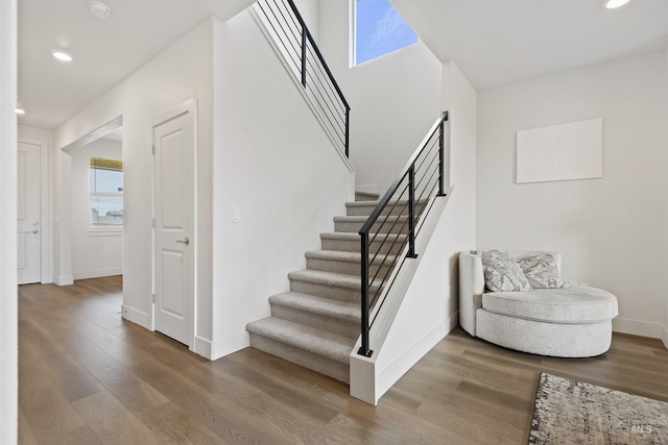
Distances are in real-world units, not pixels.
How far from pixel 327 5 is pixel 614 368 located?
618 centimetres

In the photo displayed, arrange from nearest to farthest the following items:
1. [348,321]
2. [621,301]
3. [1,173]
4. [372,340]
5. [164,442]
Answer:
[1,173] → [164,442] → [372,340] → [348,321] → [621,301]

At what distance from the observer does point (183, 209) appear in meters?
2.84

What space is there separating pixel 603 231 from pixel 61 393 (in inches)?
188

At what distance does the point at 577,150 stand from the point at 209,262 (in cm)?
380

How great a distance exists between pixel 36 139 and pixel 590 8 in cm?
774

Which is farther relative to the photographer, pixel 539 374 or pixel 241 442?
pixel 539 374

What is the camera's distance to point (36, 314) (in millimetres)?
3791

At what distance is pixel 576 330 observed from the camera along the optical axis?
2.56m

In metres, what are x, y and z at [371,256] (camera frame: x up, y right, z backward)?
(-0.34, 0.36, -3.14)

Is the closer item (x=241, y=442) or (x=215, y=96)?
(x=241, y=442)

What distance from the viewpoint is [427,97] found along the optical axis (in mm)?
4391

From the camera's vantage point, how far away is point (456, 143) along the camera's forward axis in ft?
10.8

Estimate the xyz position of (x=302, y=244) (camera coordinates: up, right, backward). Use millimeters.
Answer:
(-231, -335, -3383)

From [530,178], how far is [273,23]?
4132mm

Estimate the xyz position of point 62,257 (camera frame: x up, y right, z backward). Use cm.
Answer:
(-61, -469, -554)

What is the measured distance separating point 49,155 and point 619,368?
8223 mm

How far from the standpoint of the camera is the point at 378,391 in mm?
1973

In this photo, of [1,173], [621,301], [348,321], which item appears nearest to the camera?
[1,173]

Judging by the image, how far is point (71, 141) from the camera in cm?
496

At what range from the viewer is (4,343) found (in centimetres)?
46

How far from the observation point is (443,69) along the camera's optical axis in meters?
3.28

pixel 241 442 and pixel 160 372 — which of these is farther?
pixel 160 372
